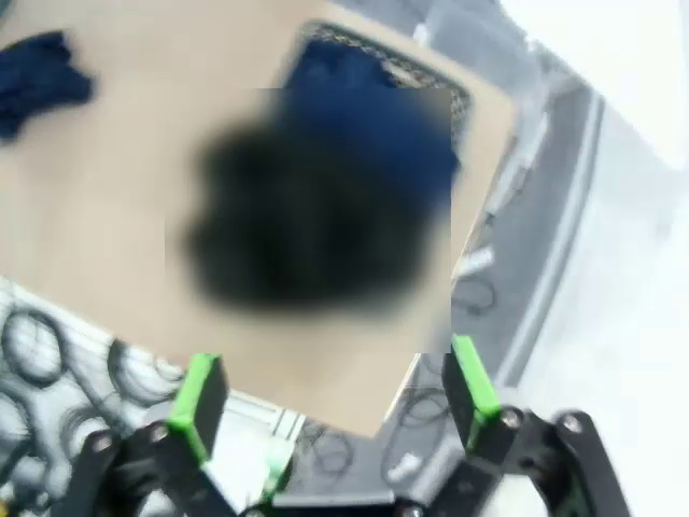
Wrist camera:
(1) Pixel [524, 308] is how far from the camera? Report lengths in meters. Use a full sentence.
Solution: From the viewpoint of this photo, pixel [524, 308] is 1.649 m away.
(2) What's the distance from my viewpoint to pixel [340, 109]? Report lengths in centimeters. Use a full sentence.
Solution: From where the picture was taken, pixel [340, 109] is about 36.1 cm away.
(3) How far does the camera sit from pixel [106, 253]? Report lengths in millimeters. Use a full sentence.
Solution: From where the picture was taken, pixel [106, 253] is about 484 mm away.
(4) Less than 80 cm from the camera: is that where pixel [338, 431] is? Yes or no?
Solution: No.
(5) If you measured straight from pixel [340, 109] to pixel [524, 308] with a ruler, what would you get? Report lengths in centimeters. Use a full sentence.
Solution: The distance from pixel [340, 109] to pixel [524, 308] is 156.5 cm.
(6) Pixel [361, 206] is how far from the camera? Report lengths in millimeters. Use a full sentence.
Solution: Pixel [361, 206] sits 355 mm from the camera.
